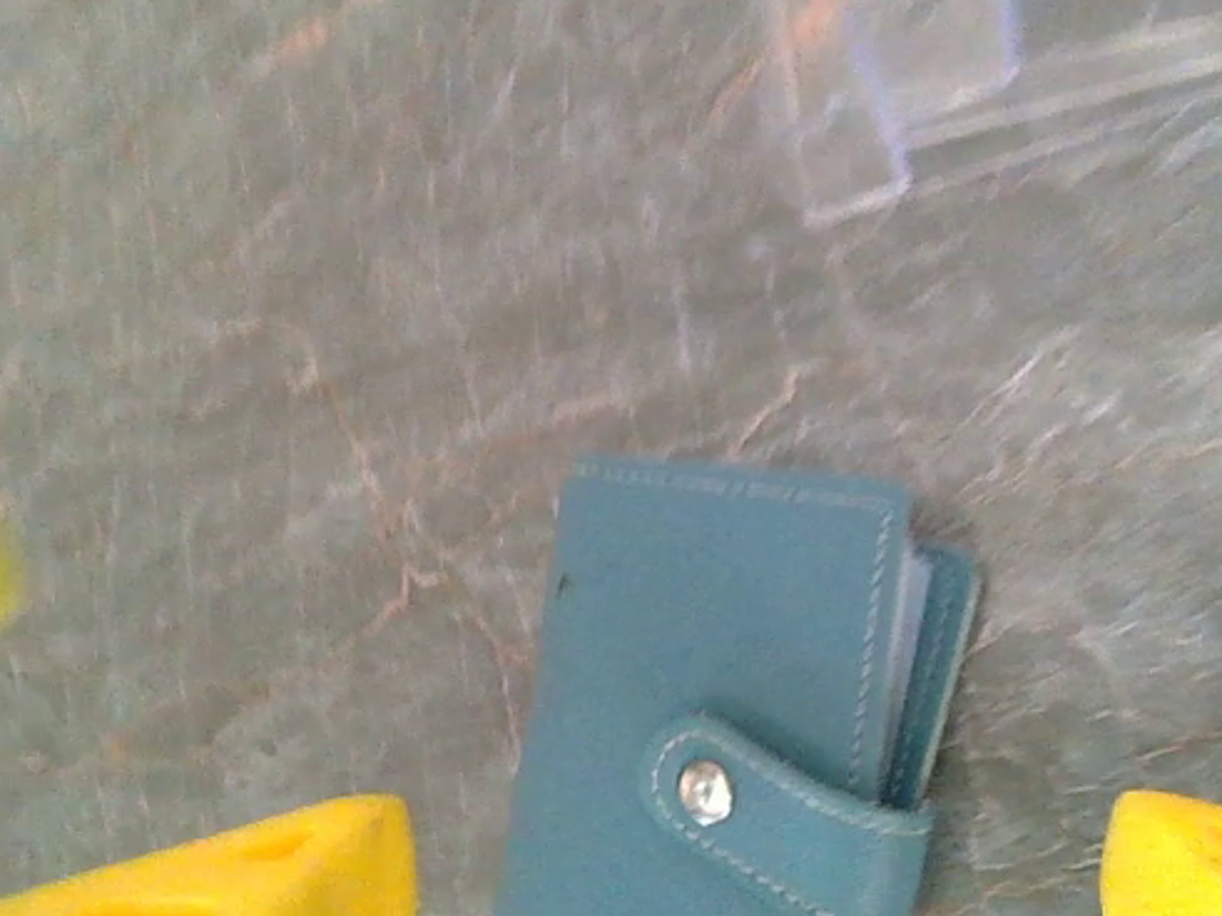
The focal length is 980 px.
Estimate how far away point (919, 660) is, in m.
0.158
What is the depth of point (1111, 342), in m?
0.158
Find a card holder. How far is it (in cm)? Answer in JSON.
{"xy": [752, 640], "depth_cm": 15.7}
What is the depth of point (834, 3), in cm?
19.1
